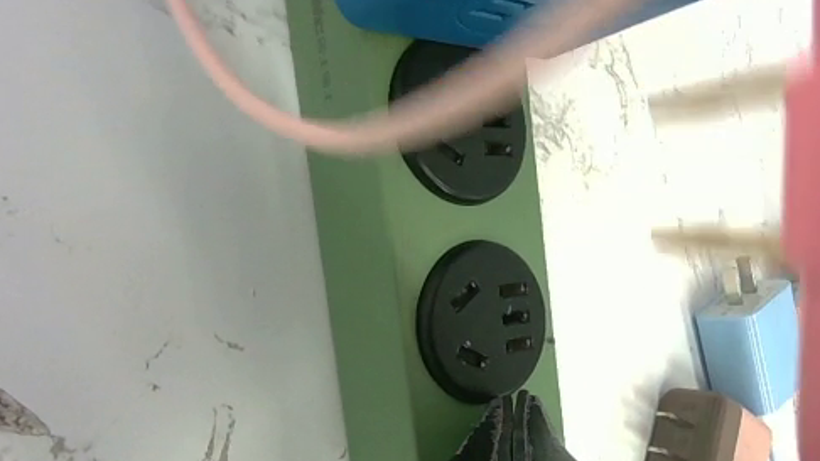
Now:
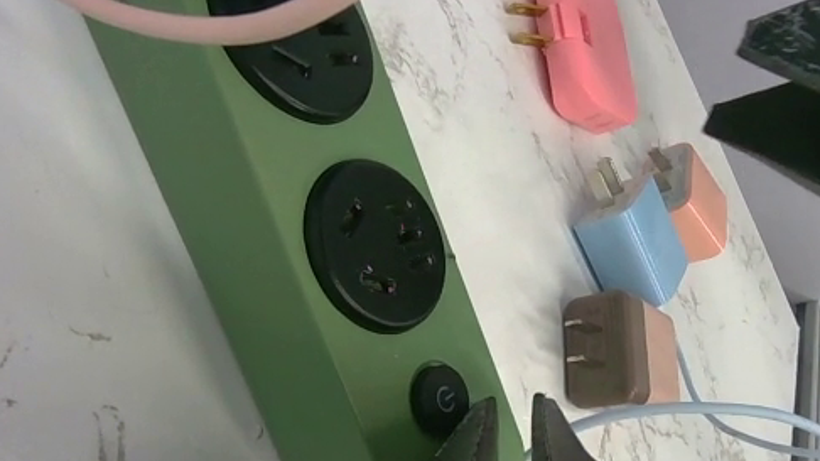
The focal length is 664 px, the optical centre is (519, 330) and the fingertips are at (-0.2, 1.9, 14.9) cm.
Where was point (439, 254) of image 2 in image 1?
[539, 337]
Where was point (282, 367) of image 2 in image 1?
[373, 406]
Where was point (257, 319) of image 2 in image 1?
[363, 359]
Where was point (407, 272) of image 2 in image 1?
[503, 350]
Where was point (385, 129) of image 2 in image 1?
[519, 215]
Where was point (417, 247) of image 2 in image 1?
[519, 328]
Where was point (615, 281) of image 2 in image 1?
[723, 380]
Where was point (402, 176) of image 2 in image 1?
[523, 261]
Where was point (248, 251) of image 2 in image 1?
[370, 302]
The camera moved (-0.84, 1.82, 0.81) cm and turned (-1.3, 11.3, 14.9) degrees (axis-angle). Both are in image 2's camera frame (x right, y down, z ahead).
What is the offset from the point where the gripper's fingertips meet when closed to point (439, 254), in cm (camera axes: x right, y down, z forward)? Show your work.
Same point in image 1: (539, 337)
Lens distortion: small
With the camera's turn undone = (539, 337) rotated by (1.3, -11.3, -14.9) degrees = (408, 334)
Parallax in y = 334 - 254 = 80 px
Pixels from centre = 334 - 330 = 4 px
Depth = (focal length * move down - pixels from centre * move ahead) / parallax = (664 * 1.82 - 4 * 0.81) / 80 = (1208.48 - 3.24) / 80 = 1205.24 / 80 = 15.1 cm
Right of the camera = (x - centre x) * depth / focal length = (439 - 519) * 15.1 / 664 = -1.8 cm
Down from the camera = (y - centre y) * depth / focal length = (254 - 330) * 15.1 / 664 = -1.7 cm
Offset = (right, down, depth) - fingertips = (-1.8, -1.7, 15.1) - (-0.2, 1.9, 14.9) = (-1.6, -3.6, 0.2) cm
If I closed now, would that point be between the fingertips? no
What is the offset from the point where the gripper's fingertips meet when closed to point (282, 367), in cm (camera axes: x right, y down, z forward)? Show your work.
Same point in image 1: (373, 406)
Lens distortion: small
With the camera's turn undone = (373, 406) rotated by (1.3, -11.3, -14.9) degrees = (255, 450)
Parallax in y = 450 - 367 = 83 px
Pixels from centre = 450 - 330 = 120 px
Depth = (focal length * move down - pixels from centre * move ahead) / parallax = (664 * 1.82 - 120 * 0.81) / 83 = (1208.48 - 97.2) / 83 = 1111.28 / 83 = 13.4 cm
Right of the camera = (x - centre x) * depth / focal length = (282 - 519) * 13.4 / 664 = -4.8 cm
Down from the camera = (y - centre y) * depth / focal length = (367 - 330) * 13.4 / 664 = 0.7 cm
Offset = (right, down, depth) - fingertips = (-4.8, 0.7, 13.4) - (-0.2, 1.9, 14.9) = (-4.6, -1.2, -1.5) cm
If I closed now, would that point be between the fingertips? no
